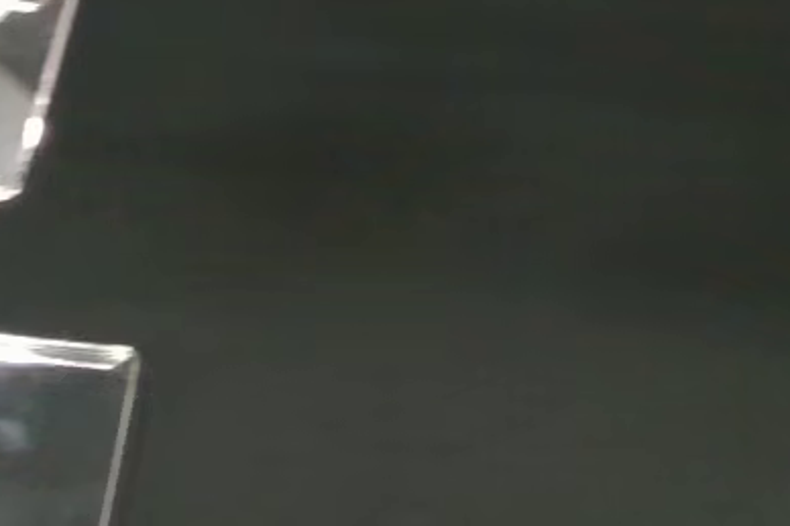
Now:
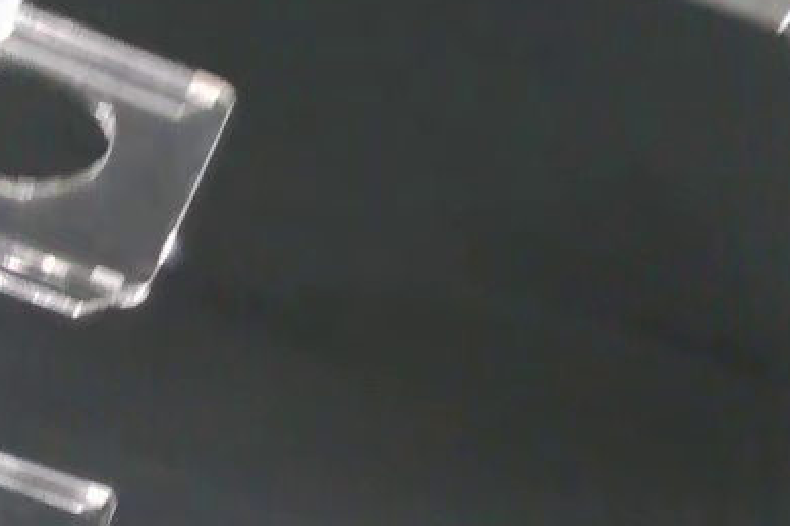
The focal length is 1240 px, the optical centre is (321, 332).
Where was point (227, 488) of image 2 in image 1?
[239, 315]
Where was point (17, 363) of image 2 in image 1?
[26, 248]
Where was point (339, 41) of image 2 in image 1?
out of view
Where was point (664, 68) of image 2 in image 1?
out of view
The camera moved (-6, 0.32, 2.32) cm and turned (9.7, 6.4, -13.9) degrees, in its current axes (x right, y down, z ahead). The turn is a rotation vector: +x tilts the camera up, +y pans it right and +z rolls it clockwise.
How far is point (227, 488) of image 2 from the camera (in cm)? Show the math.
Same point in image 1: (239, 315)
Lens distortion: small
With the camera's turn undone = (239, 315) rotated by (-9.7, -6.4, 13.9) degrees = (79, 489)
Parallax in x = 79 - 227 = -148 px
Pixels from centre = 79 - 321 = -242 px
Depth = (focal length * move right - pixels from centre * move ahead) / parallax = (1240 * (-6) - (-242) * 2.32) / (-148) = (-7440 - (-561.44)) / (-148) = -6878.56 / (-148) = 46.5 cm
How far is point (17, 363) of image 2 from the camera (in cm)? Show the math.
Same point in image 1: (26, 248)
Lens distortion: small
With the camera's turn undone = (26, 248) rotated by (-9.7, -6.4, 13.9) degrees = (-119, 369)
Parallax in x = -119 - 17 = -136 px
Pixels from centre = -119 - 321 = -440 px
Depth = (focal length * move right - pixels from centre * move ahead) / parallax = (1240 * (-6) - (-440) * 2.32) / (-136) = (-7440 - (-1020.8)) / (-136) = -6419.2 / (-136) = 47.2 cm
